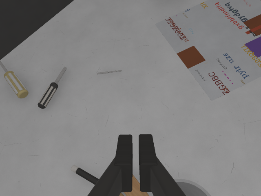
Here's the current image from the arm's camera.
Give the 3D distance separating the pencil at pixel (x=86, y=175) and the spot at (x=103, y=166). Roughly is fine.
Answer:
Around 30 millimetres.
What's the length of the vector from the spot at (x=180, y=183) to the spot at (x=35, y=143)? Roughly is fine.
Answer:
~268 millimetres
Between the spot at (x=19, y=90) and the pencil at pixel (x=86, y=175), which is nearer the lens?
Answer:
The pencil at pixel (x=86, y=175), I think.
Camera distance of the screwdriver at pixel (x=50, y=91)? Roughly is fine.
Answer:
The screwdriver at pixel (x=50, y=91) sits about 417 millimetres away.
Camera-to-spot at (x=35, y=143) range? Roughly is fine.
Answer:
389 millimetres.
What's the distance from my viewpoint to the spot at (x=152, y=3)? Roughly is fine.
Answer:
507 millimetres.
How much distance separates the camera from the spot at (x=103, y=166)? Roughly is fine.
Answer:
Its depth is about 356 millimetres.
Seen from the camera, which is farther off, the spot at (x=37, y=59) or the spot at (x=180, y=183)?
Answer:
The spot at (x=37, y=59) is farther.
